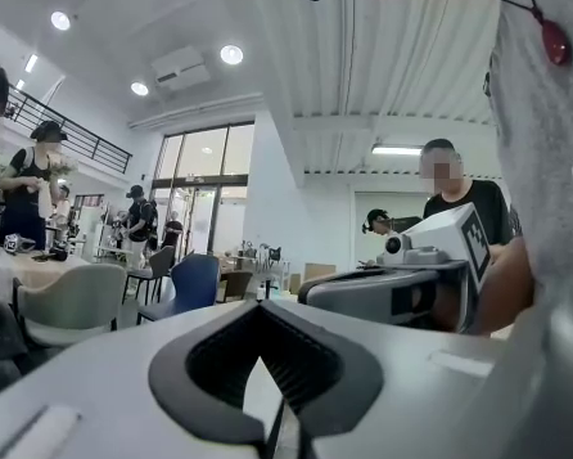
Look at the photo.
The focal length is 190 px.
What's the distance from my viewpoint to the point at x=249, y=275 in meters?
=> 1.96 m.
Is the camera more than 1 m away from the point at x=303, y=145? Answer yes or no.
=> Yes.
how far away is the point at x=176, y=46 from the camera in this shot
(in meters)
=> 2.87 m.
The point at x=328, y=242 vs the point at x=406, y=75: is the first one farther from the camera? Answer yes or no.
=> Yes.
